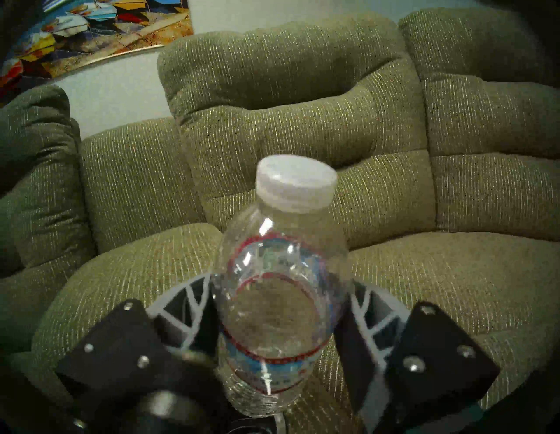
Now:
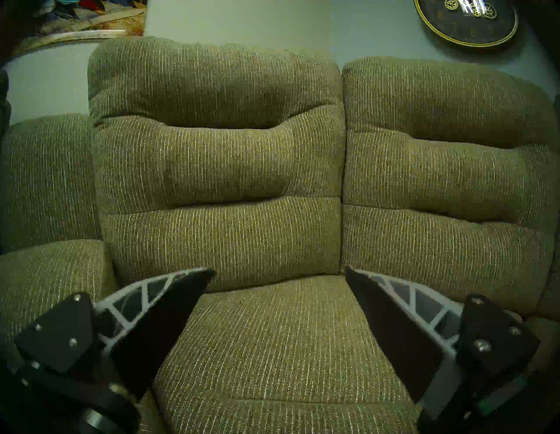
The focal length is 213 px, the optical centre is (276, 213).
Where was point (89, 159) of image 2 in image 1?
[182, 155]
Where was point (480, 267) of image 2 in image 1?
out of view
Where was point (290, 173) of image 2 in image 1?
[376, 131]
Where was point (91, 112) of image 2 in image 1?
[175, 111]
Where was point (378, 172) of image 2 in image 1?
[463, 117]
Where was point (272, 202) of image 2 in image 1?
[361, 163]
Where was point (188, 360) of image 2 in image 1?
hidden
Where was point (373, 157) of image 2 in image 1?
[454, 103]
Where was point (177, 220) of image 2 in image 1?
hidden
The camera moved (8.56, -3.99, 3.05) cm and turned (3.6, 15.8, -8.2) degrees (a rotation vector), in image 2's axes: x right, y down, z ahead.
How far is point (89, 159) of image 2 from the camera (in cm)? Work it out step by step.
Match in image 1: (182, 155)
Lens distortion: too large to triangulate
Estimated depth ~ 48.0 cm
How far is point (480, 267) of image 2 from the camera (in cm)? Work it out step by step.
Match in image 1: out of view, so can't triangulate
Estimated depth ~ 41.9 cm
